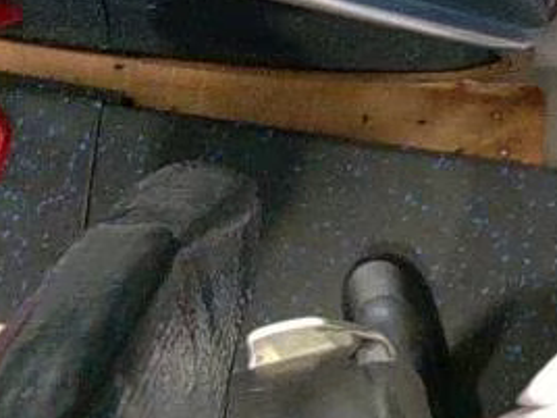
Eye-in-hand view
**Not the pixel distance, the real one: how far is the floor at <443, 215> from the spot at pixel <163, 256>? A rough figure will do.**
Roughly 23 inches.

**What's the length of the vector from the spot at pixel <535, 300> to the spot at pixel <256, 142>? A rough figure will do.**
Roughly 10 inches.

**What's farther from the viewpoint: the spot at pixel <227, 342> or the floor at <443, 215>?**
The floor at <443, 215>.

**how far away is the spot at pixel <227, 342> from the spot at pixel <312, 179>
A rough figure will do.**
Roughly 23 inches.

